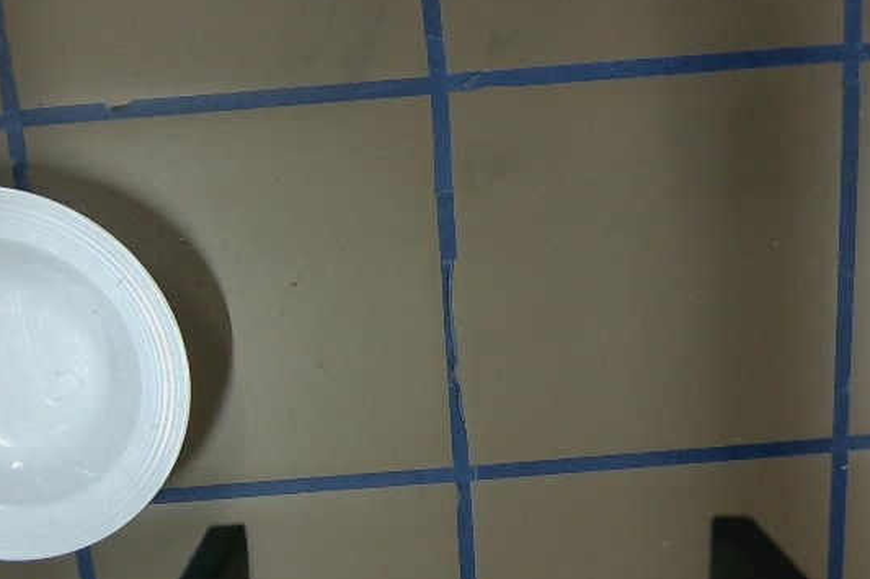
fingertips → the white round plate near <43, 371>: 15 in
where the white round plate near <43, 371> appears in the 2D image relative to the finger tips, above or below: above
